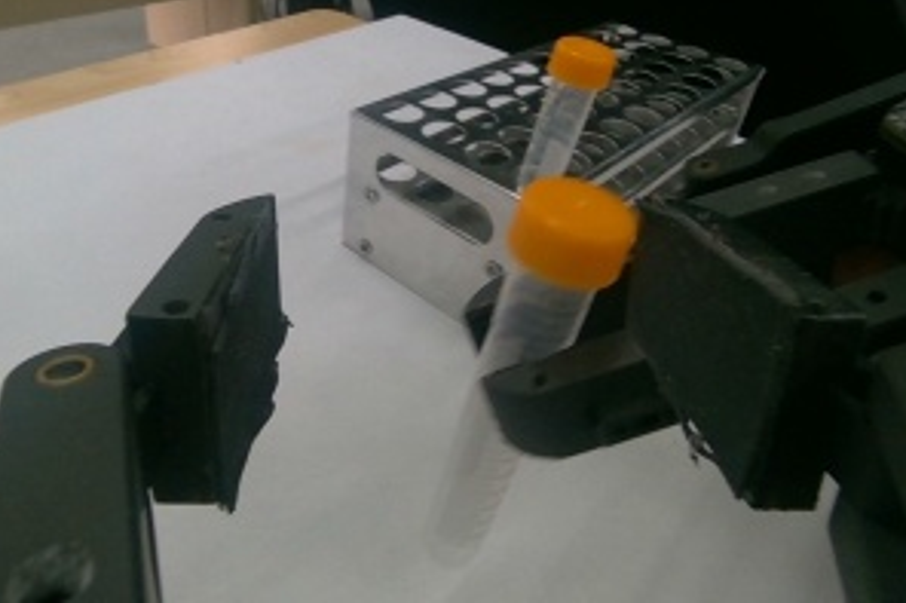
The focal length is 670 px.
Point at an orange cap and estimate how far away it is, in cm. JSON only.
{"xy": [576, 221], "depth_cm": 11.0}
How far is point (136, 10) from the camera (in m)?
2.42
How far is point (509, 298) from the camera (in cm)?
12.2
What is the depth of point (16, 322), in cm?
26.9
